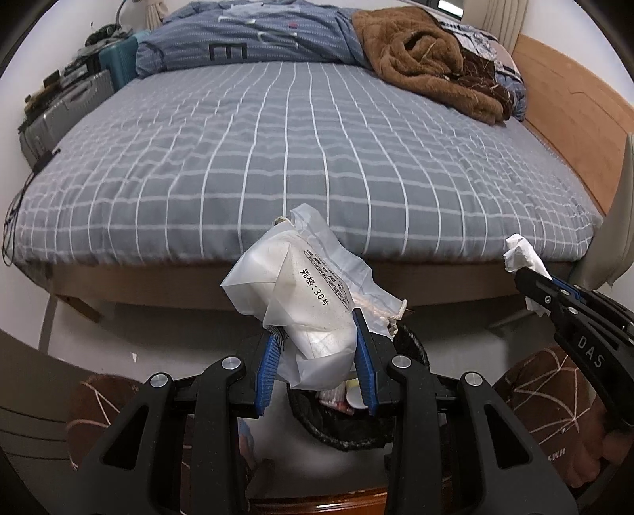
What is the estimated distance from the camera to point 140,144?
0.31 metres

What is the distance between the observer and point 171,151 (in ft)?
0.98

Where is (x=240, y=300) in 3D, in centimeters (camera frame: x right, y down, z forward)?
(-3.4, 1.8, 10.5)

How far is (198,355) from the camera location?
62.6 centimetres

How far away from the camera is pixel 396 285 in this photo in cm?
40.2

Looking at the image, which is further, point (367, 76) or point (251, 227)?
point (367, 76)

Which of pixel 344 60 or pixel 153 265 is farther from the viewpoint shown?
pixel 344 60

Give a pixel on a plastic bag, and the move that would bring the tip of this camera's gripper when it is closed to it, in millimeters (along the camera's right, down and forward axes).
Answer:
[301,301], offset (-5, -17, -28)

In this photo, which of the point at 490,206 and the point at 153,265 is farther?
the point at 490,206

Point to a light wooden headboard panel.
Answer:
(570, 99)

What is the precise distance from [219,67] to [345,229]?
906 mm

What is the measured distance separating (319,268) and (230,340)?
25.56 inches

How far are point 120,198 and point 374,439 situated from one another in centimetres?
55.5

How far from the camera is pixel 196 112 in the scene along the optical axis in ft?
1.25

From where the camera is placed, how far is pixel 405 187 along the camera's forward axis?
0.29m

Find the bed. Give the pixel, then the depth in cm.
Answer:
[285, 158], 29.7 cm

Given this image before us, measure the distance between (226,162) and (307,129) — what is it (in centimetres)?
15.5

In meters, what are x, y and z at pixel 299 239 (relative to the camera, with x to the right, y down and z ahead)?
(-0.007, -0.010, 0.114)

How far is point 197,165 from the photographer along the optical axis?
0.28 metres

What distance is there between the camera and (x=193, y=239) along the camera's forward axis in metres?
0.26
